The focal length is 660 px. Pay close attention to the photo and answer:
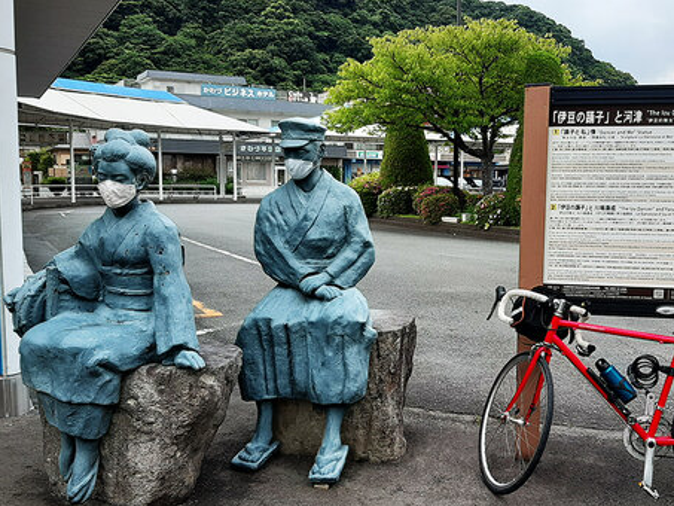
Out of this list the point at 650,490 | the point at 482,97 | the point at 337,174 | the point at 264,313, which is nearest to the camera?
the point at 650,490

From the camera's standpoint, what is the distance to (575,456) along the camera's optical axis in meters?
3.73

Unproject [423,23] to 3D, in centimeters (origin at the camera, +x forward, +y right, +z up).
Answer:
(5180, 683, 1817)

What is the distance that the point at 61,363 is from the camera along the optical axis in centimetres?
300

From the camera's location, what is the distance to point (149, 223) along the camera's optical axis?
3.19 meters

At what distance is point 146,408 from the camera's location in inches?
118

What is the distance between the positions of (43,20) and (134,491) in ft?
25.4

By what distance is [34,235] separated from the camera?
52.7ft

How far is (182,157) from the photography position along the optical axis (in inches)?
1699

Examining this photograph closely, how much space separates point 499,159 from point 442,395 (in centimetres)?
5607

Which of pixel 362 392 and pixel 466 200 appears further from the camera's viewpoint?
pixel 466 200

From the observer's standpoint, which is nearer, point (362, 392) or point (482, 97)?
point (362, 392)

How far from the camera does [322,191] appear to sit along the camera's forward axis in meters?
3.60

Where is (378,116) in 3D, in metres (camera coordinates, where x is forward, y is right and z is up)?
(20.47, 1.30, 4.22)

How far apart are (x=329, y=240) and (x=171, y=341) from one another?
98 cm

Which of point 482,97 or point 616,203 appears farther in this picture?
point 482,97

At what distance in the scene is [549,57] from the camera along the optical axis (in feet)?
58.8

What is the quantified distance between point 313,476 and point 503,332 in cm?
415

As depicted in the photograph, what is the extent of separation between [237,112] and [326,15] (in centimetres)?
1544

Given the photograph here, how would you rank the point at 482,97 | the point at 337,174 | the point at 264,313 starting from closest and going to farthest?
the point at 264,313 < the point at 482,97 < the point at 337,174

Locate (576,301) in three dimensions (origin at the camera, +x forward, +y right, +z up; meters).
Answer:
(3.47, 1.29, -0.26)

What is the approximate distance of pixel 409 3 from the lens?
56.1 metres

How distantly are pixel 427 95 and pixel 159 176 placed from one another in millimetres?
15685
